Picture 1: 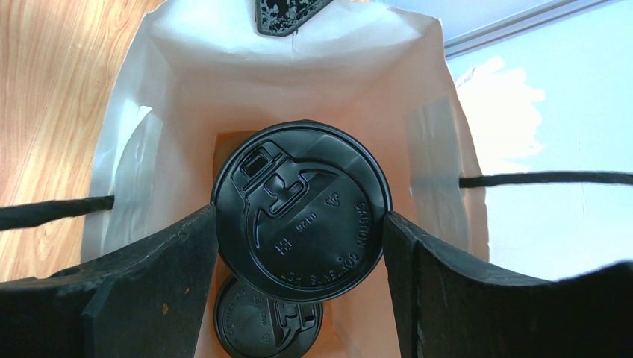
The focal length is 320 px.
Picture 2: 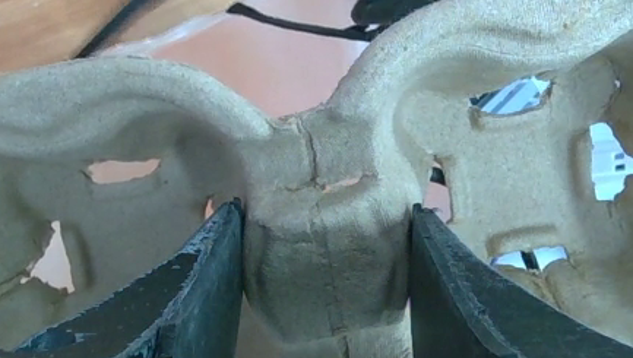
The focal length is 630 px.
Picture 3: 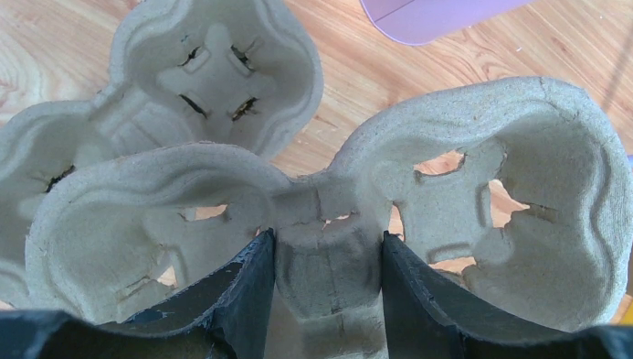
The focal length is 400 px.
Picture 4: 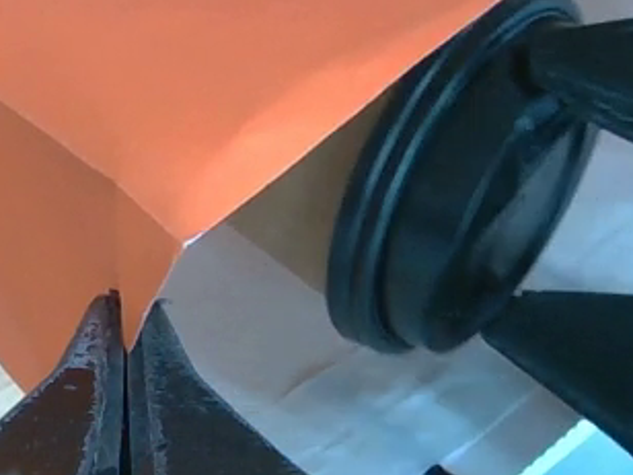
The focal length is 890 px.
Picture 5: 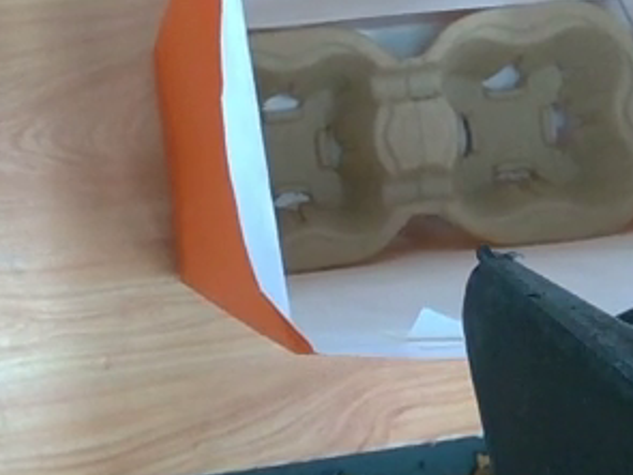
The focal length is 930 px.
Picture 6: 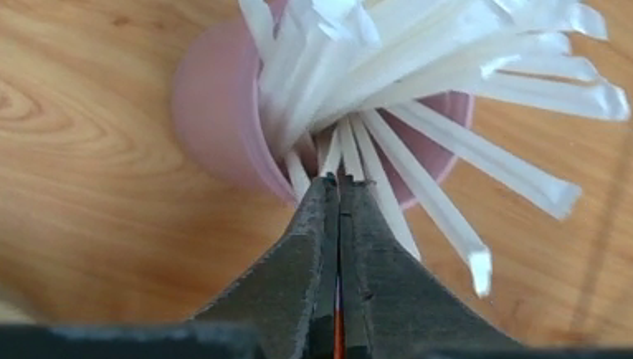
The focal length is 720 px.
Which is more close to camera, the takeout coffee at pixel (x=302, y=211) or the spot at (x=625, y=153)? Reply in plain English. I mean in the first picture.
The takeout coffee at pixel (x=302, y=211) is nearer.

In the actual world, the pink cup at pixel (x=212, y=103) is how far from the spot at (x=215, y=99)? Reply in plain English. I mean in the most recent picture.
Somewhere around 0.9 centimetres.

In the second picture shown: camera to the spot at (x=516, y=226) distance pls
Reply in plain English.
The spot at (x=516, y=226) sits about 16.3 centimetres away.

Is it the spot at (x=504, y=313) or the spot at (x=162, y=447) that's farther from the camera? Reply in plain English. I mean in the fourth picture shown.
The spot at (x=504, y=313) is the more distant one.

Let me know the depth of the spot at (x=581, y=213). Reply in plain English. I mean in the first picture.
I'd estimate 50.4 centimetres.

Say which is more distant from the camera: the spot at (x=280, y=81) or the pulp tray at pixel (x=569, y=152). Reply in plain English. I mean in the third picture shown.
The more distant is the spot at (x=280, y=81).

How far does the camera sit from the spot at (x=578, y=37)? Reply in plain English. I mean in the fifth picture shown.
Roughly 43.4 centimetres from the viewpoint.

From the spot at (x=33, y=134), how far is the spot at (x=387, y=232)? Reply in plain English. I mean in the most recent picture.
It comes to 32.8 centimetres.

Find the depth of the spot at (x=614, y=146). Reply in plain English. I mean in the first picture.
Its depth is about 49.6 centimetres.

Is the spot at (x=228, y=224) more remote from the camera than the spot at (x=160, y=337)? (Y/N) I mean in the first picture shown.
Y

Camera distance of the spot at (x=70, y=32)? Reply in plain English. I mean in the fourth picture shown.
I'd estimate 16.0 centimetres.

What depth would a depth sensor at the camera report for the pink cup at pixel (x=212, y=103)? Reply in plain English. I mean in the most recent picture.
35.2 centimetres, roughly.

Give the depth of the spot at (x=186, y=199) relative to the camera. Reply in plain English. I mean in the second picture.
15.3 centimetres from the camera.

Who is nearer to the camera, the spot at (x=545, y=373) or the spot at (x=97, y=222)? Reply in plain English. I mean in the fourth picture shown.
Should be the spot at (x=97, y=222).

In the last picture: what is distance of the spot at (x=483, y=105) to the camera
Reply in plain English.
Approximately 50.4 centimetres.

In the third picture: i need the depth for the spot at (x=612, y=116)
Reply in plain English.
Its depth is about 44.4 centimetres.

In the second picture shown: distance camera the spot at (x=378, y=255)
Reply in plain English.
That's 13.4 centimetres.

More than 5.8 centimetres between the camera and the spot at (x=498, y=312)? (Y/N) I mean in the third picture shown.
Y

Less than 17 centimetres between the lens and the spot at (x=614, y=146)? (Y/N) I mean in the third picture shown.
Y

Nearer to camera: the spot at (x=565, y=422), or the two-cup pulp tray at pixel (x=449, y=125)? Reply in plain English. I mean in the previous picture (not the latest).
Closer: the spot at (x=565, y=422)

